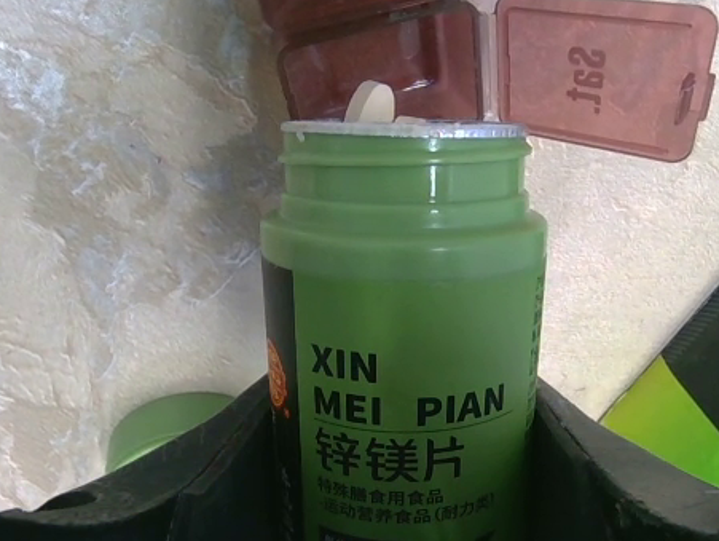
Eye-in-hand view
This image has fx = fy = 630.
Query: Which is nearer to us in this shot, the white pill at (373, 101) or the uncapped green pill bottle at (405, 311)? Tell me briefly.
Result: Should be the uncapped green pill bottle.
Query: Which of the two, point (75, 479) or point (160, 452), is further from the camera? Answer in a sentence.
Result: The farther one is point (75, 479).
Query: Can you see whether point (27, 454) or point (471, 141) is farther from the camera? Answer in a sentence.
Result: The more distant is point (27, 454).
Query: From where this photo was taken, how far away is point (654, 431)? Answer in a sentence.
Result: It's roughly 22.3 cm from the lens.
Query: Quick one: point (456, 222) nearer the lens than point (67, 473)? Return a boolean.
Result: True
